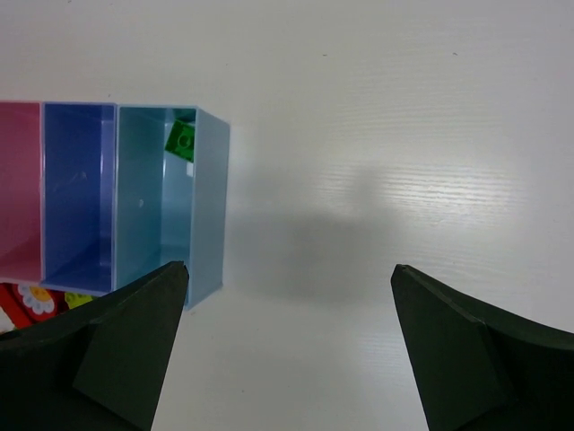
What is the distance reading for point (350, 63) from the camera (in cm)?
32.3

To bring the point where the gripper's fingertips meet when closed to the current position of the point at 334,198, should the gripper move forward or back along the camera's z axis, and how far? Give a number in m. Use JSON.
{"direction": "forward", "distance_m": 0.185}

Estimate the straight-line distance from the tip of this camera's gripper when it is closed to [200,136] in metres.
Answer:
0.178

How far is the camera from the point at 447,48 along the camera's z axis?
1.003 feet

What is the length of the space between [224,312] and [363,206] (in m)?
0.177

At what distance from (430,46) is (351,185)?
140mm

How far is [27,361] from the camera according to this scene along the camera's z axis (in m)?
0.060

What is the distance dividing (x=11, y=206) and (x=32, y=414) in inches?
15.26

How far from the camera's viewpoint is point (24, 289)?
0.375 meters

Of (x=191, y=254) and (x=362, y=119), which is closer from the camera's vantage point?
(x=191, y=254)

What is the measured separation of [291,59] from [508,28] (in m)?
0.188

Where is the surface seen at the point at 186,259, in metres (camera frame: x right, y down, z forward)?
(-0.110, 0.041, 0.365)

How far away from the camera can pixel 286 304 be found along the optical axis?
35.1 cm

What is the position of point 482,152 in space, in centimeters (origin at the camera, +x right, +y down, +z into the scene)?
(16.5, -5.9, 30.6)

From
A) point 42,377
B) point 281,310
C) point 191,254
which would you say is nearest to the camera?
point 42,377

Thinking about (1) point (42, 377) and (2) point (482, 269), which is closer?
(1) point (42, 377)

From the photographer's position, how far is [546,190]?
298 mm

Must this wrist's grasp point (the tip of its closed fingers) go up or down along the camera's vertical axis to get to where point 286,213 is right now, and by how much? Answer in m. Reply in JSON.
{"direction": "up", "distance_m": 0.028}

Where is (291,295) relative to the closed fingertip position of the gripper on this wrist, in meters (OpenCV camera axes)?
(0.000, 0.053, 0.200)

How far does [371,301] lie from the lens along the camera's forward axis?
1.096ft

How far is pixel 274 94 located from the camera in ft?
1.109

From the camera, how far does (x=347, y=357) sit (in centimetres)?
34.3

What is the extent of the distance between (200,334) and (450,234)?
269mm

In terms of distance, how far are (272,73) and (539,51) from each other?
0.231 m

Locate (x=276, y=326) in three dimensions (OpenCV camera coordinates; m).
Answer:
(-0.017, 0.107, 0.355)

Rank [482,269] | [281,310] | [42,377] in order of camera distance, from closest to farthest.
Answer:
[42,377] → [482,269] → [281,310]
